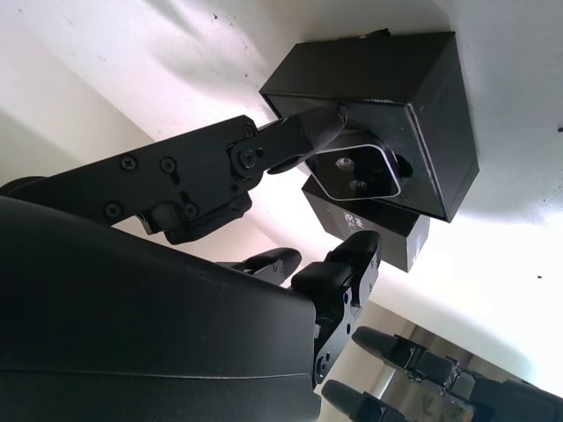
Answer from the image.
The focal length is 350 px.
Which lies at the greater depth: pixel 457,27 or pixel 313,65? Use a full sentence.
Comparing pixel 457,27 with pixel 313,65, the object at greater depth is pixel 313,65.

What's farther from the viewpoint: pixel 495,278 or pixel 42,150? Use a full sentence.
Between pixel 42,150 and pixel 495,278, the one that lies farther from the camera is pixel 42,150.

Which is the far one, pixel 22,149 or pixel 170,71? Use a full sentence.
Given pixel 22,149 and pixel 170,71, the farther one from the lens is pixel 22,149.

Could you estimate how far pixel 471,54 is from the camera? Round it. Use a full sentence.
From the lens, pixel 471,54 is about 14 centimetres away.

